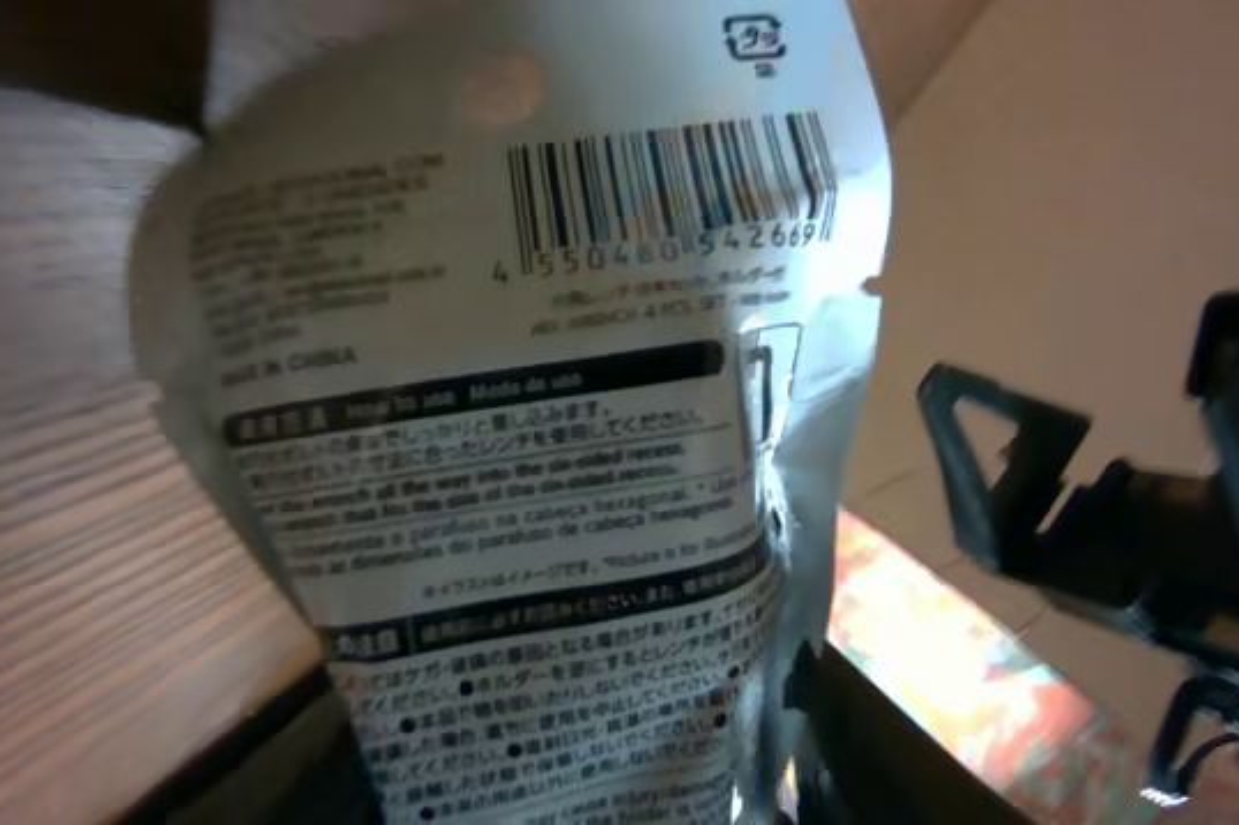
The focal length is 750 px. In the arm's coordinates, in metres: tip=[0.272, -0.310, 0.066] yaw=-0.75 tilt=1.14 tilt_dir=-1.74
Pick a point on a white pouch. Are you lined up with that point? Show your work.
White pouch: at (540, 411)
Going straight down, the gripper lands at: (179, 298)
Error right in the image: about 0.015 m
Error up in the image: about 0.036 m (measured parallel to the ground, though from here the point appears below the landing spot)
Image right, in the arm's axes = (cos(yaw), sin(yaw)) = (cos(-0.75), sin(-0.75)) = (0.732, -0.682)
Image up, in the arm's axes = (-sin(yaw), cos(yaw)) = (0.682, 0.732)
Move = error right * image right + error up * image up = 0.015 * (0.732, -0.682) + 0.036 * (0.682, 0.732) = (0.036, 0.016) m
Goal = tip + move = (0.272, -0.310) + (0.036, 0.016) = (0.308, -0.294) m
Distance to move = sqrt(0.036^2 + 0.016^2) = 0.039 m
Lined up (within 0.02 m)? 0.039 >= 0.02, so no
